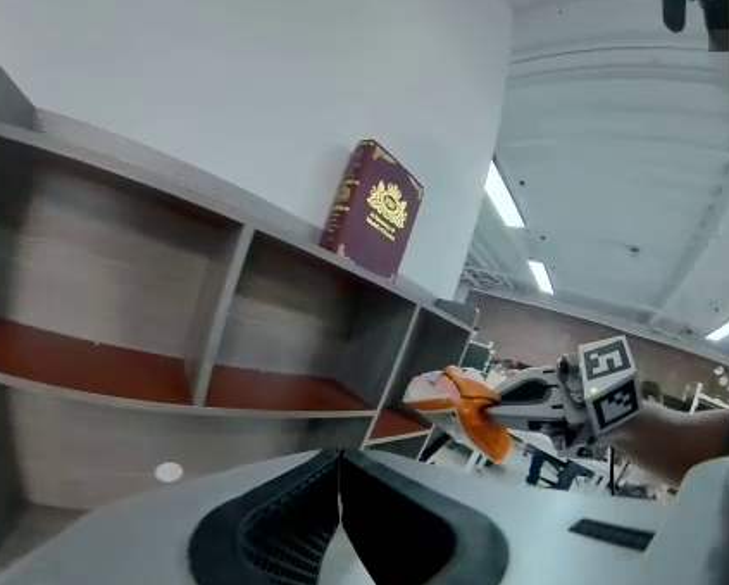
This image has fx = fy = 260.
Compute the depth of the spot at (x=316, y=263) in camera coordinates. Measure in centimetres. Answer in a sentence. From the viewpoint of this photo, the spot at (x=316, y=263) is 38.1 cm away.
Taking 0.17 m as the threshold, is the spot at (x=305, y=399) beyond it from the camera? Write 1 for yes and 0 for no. 1
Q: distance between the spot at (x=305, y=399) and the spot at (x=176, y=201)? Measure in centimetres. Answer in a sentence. The segment joining the spot at (x=305, y=399) and the spot at (x=176, y=201) has a length of 32.2 cm.
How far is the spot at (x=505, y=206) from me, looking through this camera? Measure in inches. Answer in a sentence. The spot at (x=505, y=206) is at a depth of 80.4 in.
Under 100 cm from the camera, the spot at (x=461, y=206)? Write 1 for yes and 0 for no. 1
